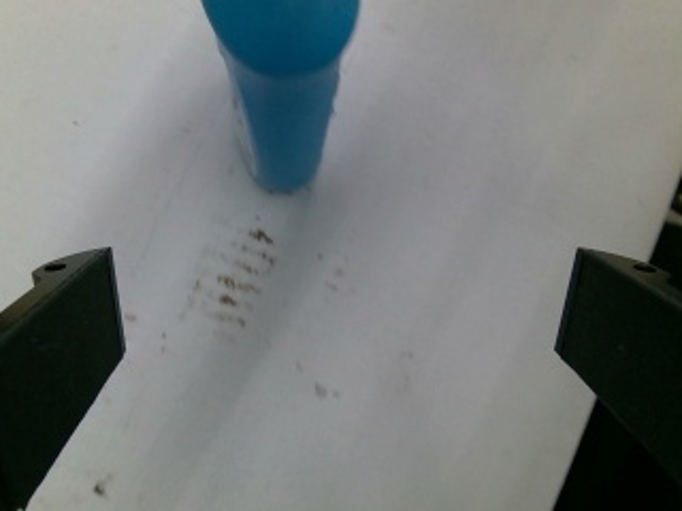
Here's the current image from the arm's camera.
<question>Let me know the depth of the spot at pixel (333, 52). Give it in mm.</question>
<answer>147 millimeters</answer>
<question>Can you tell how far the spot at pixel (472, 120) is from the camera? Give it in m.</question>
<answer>0.32 meters</answer>
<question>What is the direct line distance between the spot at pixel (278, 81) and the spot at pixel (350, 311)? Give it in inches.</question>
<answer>7 inches</answer>
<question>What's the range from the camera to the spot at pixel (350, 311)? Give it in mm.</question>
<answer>296 millimeters</answer>
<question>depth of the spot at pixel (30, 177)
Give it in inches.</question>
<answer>11 inches</answer>
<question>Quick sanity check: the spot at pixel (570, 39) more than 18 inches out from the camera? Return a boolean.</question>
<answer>false</answer>
